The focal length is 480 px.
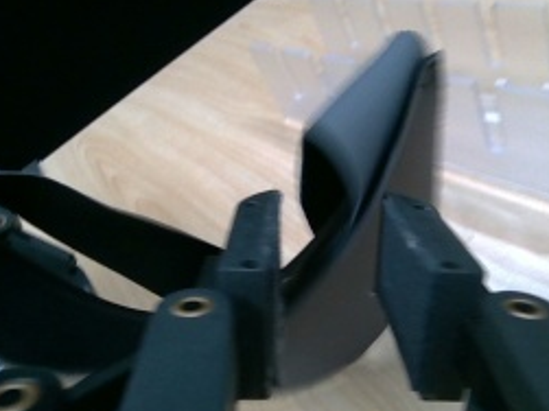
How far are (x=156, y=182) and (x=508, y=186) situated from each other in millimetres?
269

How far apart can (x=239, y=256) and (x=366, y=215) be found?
1.88 inches

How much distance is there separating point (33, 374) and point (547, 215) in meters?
0.239

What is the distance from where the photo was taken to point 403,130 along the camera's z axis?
128mm

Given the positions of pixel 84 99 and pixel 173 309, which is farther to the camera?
pixel 84 99

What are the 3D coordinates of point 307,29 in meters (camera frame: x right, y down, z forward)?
(0.034, -0.178, 0.482)

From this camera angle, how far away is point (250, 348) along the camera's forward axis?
78 millimetres

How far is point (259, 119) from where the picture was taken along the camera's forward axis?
0.403 m

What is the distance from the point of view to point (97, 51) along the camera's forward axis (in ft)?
3.420

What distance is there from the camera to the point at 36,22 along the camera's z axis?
3.200 feet

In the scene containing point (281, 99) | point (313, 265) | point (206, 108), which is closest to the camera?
point (313, 265)

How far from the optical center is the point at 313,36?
0.469 metres

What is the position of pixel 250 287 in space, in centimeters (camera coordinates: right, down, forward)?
(-0.4, 1.3, 7.6)

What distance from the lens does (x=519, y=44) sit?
0.257 meters

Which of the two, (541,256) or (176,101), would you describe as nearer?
(541,256)

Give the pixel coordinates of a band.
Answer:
[355,136]

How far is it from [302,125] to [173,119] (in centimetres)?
15.3

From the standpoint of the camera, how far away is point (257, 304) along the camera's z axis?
77 millimetres
